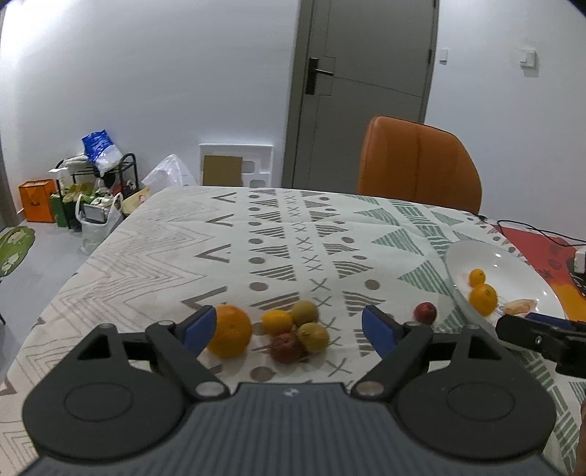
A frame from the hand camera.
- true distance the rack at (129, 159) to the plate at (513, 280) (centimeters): 197.4
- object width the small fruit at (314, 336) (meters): 0.023
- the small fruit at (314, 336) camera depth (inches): 8.4
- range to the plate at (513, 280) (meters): 0.306
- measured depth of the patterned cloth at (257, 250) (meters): 0.333
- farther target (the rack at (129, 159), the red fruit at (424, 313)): rack
